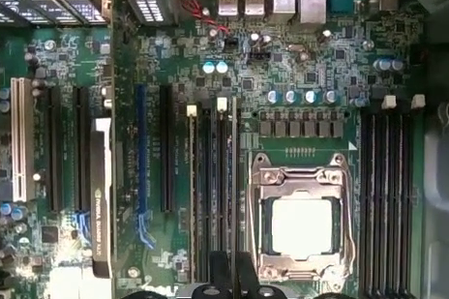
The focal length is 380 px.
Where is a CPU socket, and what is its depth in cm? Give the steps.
Position in the image: (300, 224)
Endpoints: (300, 166), (300, 280)
Span in pixels = 280 − 166 = 114 px
Physical span ≈ 8.2 cm
Depth = focal length × physical span / span in pixels = 380 × 8.2 / 114 = 27.3 cm
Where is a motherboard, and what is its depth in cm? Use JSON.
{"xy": [145, 149], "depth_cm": 27.5}
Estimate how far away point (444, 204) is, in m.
0.257
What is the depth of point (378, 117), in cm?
27.1
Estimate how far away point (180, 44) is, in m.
0.273
